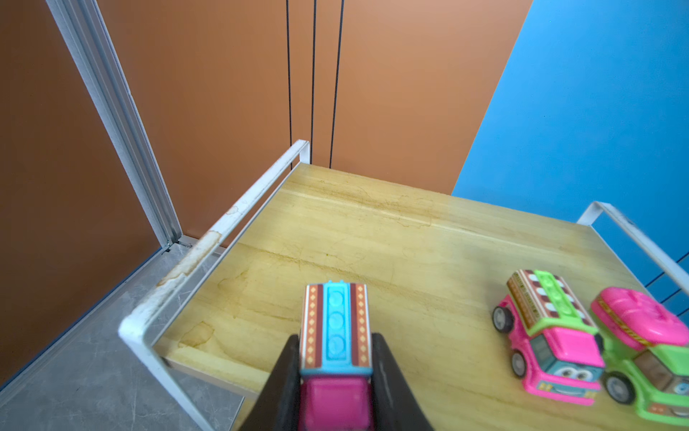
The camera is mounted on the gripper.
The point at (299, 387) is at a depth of 3 inches.
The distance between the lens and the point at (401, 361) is 5 inches.
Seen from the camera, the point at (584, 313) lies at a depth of 4 inches.
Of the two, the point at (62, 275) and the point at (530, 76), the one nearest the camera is the point at (530, 76).
